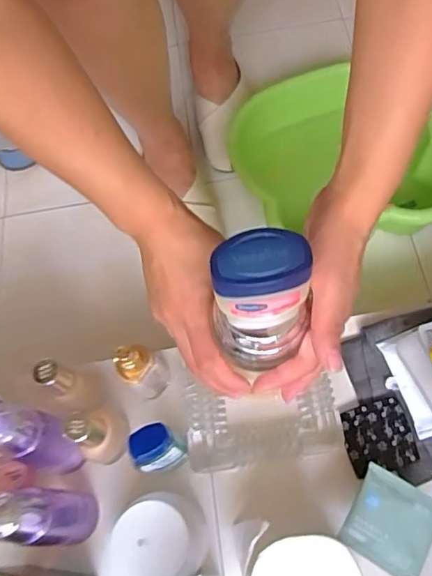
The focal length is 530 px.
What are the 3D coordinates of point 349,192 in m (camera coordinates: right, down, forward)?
(0.081, -0.058, 0.313)

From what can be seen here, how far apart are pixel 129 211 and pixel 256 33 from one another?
0.69 m

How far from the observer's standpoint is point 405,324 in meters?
0.55

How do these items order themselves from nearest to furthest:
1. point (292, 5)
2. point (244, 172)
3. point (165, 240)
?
1. point (165, 240)
2. point (244, 172)
3. point (292, 5)

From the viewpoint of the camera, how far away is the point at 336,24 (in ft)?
2.91

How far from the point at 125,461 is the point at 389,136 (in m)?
0.41

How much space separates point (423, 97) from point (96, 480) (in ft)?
1.49

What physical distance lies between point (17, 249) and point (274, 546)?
0.56 meters

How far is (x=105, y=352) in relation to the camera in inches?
26.92

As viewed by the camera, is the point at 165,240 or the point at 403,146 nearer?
the point at 403,146

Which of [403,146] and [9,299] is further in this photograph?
[9,299]

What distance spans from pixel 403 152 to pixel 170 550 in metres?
0.37

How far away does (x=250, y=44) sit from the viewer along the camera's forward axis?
0.92 metres

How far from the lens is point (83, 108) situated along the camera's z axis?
343 mm

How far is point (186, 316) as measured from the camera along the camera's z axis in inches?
15.02

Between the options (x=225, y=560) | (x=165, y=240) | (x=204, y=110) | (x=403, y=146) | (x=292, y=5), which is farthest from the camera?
(x=292, y=5)

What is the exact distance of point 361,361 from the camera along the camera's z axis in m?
0.56

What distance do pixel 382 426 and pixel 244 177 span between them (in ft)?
1.13

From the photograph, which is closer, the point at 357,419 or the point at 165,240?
the point at 165,240

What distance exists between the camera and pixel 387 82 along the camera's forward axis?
0.29 m

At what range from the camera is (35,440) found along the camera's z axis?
0.47 metres

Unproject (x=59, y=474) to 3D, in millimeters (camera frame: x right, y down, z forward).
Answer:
(-152, 184, 555)

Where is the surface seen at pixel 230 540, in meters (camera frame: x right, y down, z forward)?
(0.016, 0.237, 0.513)
